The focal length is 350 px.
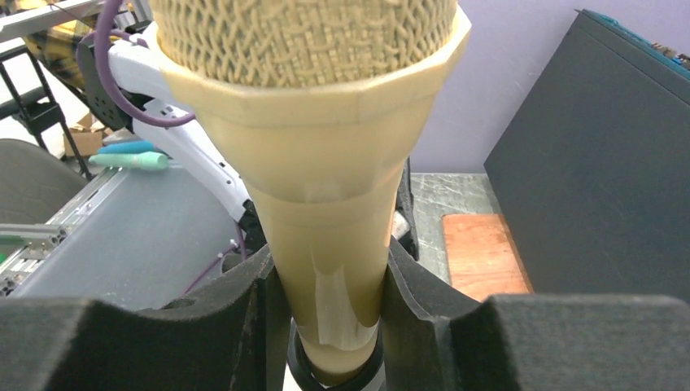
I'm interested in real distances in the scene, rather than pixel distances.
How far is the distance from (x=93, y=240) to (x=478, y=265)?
711 mm

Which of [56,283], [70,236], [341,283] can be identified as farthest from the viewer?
[70,236]

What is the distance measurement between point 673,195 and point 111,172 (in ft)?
3.42

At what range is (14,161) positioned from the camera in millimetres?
1091

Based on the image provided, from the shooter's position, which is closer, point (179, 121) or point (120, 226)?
point (179, 121)

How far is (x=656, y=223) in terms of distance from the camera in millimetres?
334

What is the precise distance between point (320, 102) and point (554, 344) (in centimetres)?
4.0

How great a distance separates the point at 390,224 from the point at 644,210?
0.38m

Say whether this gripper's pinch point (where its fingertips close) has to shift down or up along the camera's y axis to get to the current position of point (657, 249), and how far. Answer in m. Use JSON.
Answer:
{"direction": "down", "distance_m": 0.034}

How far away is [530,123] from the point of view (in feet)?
1.85

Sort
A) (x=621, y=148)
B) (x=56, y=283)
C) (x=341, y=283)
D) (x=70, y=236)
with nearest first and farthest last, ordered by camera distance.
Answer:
(x=341, y=283) < (x=621, y=148) < (x=56, y=283) < (x=70, y=236)

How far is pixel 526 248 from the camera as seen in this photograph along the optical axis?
20.28 inches

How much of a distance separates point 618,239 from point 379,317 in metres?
0.36

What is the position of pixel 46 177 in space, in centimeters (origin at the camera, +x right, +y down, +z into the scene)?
(-100.3, -5.2, 114.9)

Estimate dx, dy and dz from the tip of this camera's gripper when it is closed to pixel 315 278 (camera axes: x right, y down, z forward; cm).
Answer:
(-0.4, 0.4, -5.6)

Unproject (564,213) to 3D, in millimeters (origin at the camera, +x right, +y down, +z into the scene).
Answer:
(275, 25, 453)

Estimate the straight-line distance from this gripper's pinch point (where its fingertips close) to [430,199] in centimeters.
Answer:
55.1

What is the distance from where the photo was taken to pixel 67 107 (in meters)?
2.09

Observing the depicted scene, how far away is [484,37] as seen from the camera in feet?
1.93

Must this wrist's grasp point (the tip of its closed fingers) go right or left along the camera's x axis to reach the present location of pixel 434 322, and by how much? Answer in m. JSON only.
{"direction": "right", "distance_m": 0.018}

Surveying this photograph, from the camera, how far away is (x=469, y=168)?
757mm

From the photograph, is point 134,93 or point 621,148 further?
point 134,93

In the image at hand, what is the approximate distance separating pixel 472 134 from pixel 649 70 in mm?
344

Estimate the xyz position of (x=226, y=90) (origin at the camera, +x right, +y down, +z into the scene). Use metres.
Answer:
(-0.018, -0.015, 0.051)

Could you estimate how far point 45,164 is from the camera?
1158mm

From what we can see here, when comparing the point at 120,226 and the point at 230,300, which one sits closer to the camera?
the point at 230,300

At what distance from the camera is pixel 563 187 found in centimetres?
46.4
